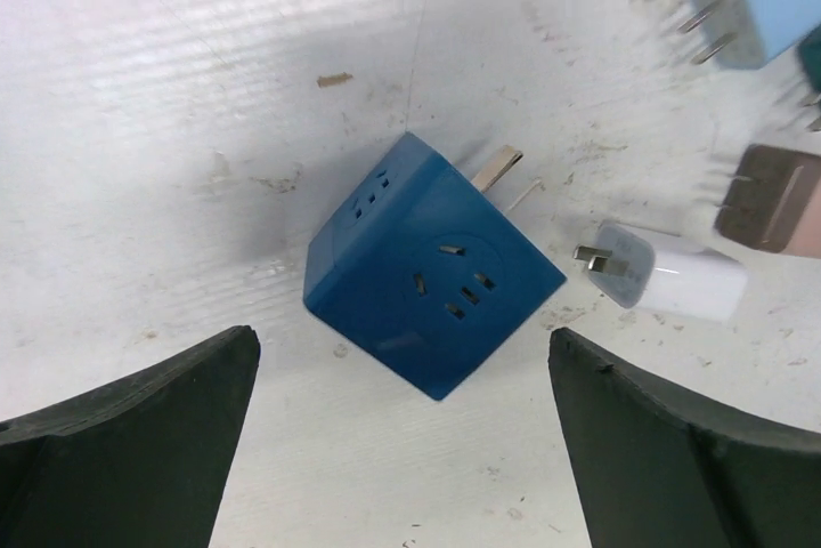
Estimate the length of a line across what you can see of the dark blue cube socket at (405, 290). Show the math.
True size ≈ 5.7 cm
Endpoints: (356, 343), (489, 202)
Apparent size = √((489 − 356)² + (343 − 202)²) = 194 px
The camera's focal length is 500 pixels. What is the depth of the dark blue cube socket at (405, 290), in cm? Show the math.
Distance from the camera = focal length × true size / apparent size = 500 × 5.7 / 194 = 14.7 cm
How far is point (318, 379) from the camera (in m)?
0.220
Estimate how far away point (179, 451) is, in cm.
10.4
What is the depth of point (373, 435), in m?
0.237
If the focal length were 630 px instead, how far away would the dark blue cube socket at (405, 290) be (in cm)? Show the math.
Distance from the camera = focal length × true size / apparent size = 630 × 5.7 / 194 = 18.5 cm
